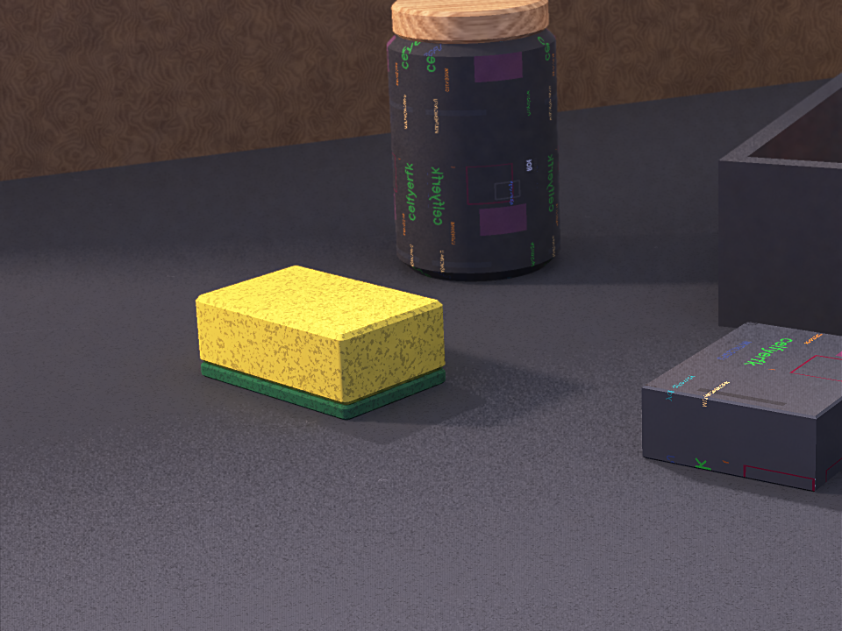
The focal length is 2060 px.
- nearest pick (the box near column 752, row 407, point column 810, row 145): The box near column 752, row 407.
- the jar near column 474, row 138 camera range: 961 mm.
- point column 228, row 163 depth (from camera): 1247 mm.
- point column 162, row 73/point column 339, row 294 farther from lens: Point column 162, row 73.
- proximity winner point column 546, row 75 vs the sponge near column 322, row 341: The sponge near column 322, row 341.
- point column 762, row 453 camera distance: 733 mm.
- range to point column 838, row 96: 1015 mm.
